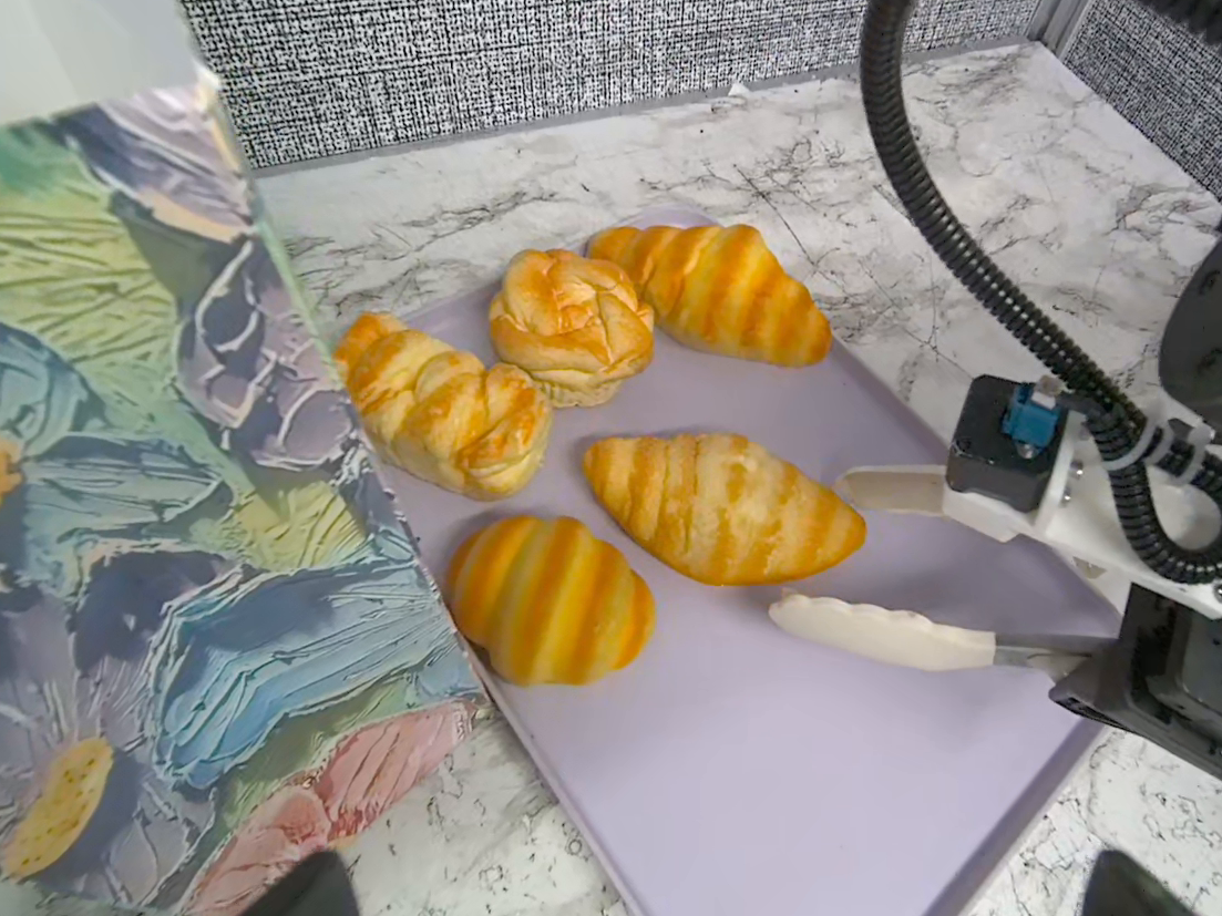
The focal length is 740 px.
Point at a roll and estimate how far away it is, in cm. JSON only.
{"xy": [547, 600], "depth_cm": 30.1}
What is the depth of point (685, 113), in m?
0.569
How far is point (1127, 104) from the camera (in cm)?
73.6
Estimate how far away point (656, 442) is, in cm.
36.6
